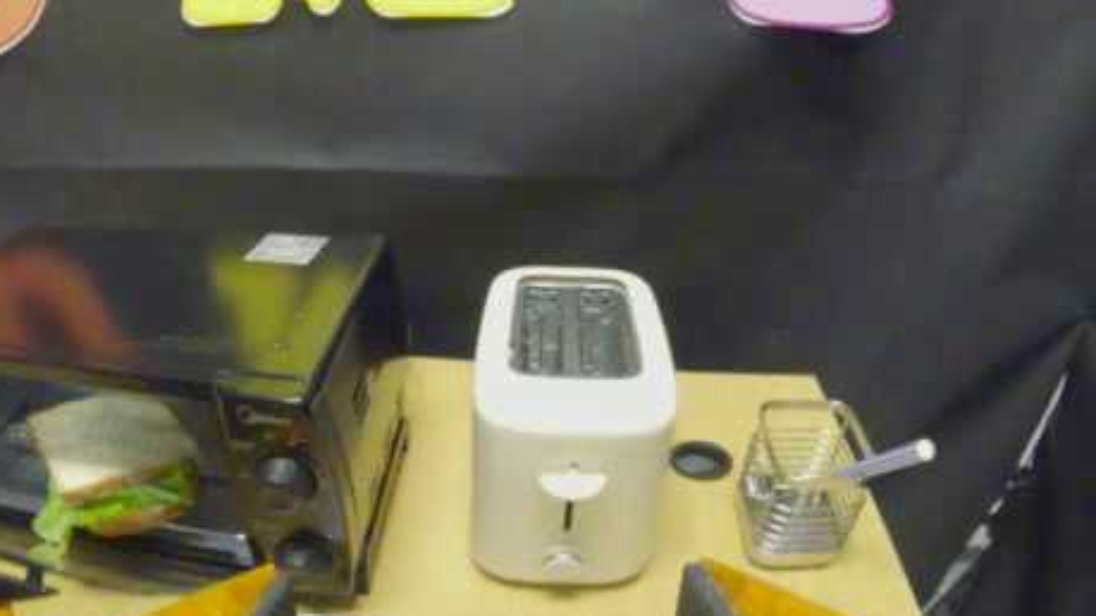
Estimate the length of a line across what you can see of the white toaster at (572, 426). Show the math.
Real span ≈ 11.3 cm
Edges: (473, 424), (671, 428)
Span in pixels = √((671 - 473)² + (428 - 424)²) = 198 px
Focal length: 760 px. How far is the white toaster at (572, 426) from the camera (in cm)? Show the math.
Distance = focal length · real span / span in pixels = 760 · 11.3 / 198 = 43.4 cm
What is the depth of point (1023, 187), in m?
0.682
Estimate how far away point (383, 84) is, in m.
0.776
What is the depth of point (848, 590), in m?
0.443
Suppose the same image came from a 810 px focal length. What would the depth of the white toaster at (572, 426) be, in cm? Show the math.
Distance = focal length · real span / span in pixels = 810 · 11.3 / 198 = 46.2 cm
